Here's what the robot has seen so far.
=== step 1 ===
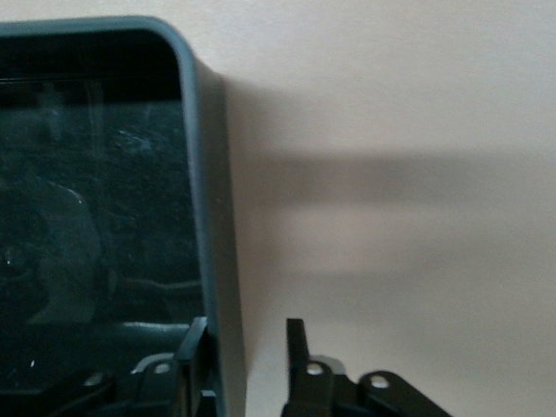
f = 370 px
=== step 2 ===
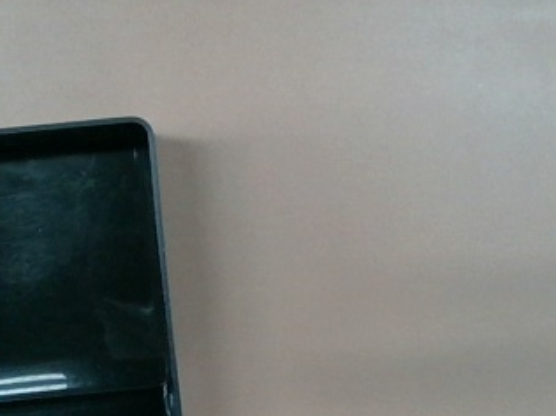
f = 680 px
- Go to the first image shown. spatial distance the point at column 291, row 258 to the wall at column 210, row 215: 4.2 inches.
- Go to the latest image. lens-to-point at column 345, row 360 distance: 23.4 inches.
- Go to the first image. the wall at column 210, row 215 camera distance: 5.3 inches.
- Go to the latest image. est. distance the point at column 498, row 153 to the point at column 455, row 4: 5.0 inches.
